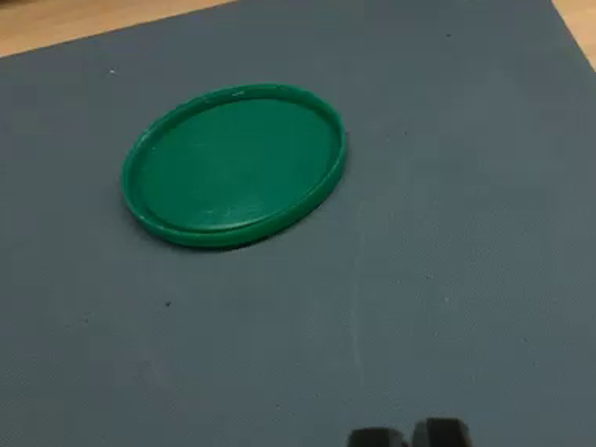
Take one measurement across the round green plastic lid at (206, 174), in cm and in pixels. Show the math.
Physical size ≈ 8.6 cm
Edge pixels: (126, 202), (343, 129)
Size in pixels = √((343 - 126)² + (202 - 129)²) = 229 px
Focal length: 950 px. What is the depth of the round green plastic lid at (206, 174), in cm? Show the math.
Depth = focal length · physical size / size in pixels = 950 · 8.6 / 229 = 35.7 cm
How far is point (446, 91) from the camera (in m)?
0.382
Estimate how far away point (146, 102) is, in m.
0.411
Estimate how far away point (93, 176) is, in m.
0.381
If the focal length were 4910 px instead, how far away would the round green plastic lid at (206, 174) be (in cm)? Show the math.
Depth = focal length · physical size / size in pixels = 4910 · 8.6 / 229 = 184.4 cm
